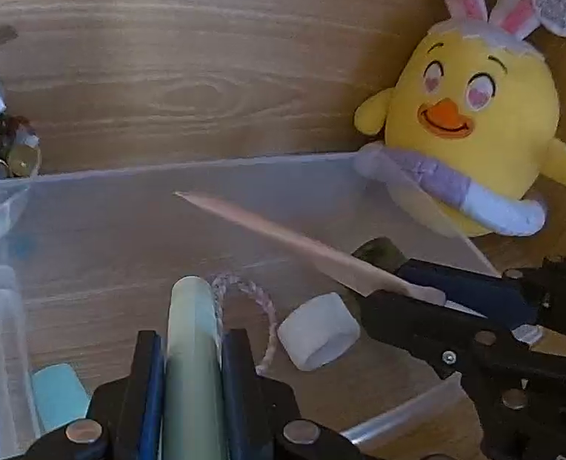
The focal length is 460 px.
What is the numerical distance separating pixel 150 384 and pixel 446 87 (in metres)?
0.32

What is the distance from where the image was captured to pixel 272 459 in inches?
2.92

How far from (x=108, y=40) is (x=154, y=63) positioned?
0.126 feet

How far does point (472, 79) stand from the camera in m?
0.31

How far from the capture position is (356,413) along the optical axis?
0.23 metres

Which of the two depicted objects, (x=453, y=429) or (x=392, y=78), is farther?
(x=392, y=78)

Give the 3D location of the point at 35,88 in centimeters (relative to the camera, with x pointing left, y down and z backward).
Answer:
(16.0, -9.6, -25.8)

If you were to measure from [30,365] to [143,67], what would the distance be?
21.0cm

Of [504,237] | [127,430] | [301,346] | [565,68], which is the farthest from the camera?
[504,237]

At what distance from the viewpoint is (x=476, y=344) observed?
4.74 inches

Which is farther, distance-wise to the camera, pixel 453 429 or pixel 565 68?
pixel 565 68

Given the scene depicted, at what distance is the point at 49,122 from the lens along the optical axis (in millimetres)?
278

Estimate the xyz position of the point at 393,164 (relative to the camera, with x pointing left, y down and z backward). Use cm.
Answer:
(-7.4, -4.3, -29.7)

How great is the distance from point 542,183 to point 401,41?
0.613ft

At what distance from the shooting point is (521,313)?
0.497ft

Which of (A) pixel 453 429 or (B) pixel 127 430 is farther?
(A) pixel 453 429

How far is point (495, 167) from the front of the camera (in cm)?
31.2

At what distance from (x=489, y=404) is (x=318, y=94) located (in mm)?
325

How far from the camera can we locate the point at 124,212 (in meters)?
0.23

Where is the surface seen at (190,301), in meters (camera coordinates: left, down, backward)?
(0.028, 0.022, -0.136)

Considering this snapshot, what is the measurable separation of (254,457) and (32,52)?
0.28 m

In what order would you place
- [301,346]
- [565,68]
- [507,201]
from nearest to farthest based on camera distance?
[301,346] < [507,201] < [565,68]

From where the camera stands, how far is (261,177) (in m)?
0.26
